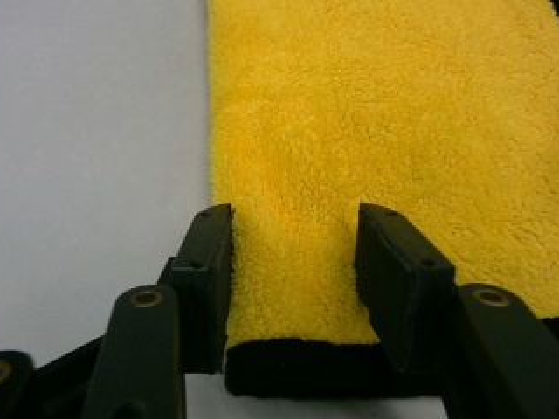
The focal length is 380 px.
The distance between the lens and the cloth seen at (x=420, y=131) is 13.2 centimeters.
The range from the camera to pixel (x=409, y=351) is 7.0 centimeters.
From where the picture was taken, pixel (x=91, y=206) is about 12.6 centimeters away.
The range from the camera to pixel (x=535, y=201) is 12.0 centimeters.
Pixel (x=55, y=231) appears at a camera distance of 12.1 centimeters.
Seen from the camera, pixel (x=56, y=157) lies at a depth of 13.5 centimeters.
